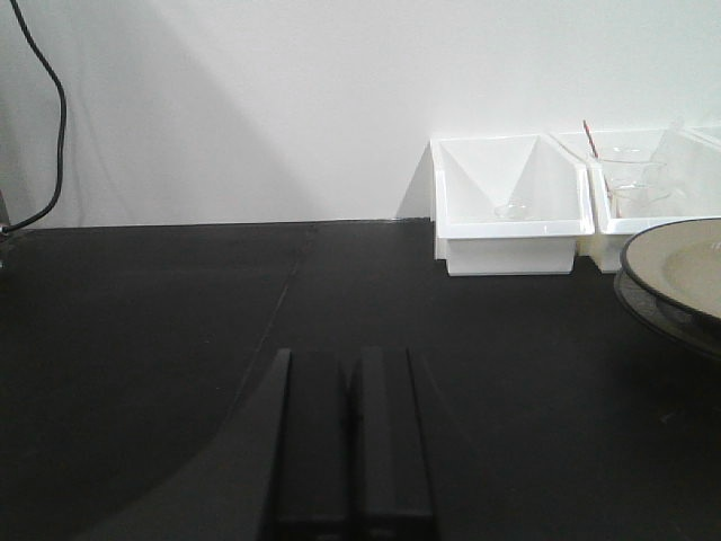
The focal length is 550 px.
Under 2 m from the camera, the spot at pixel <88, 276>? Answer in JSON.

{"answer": true}

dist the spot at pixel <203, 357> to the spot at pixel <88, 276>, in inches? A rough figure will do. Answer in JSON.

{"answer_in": 11}

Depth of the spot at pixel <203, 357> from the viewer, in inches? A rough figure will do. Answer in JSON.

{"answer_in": 20}

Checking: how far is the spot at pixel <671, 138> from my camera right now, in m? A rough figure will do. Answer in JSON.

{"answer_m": 0.71}

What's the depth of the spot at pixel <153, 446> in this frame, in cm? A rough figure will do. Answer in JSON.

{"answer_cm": 40}

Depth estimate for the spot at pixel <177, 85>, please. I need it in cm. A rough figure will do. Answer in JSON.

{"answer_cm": 78}

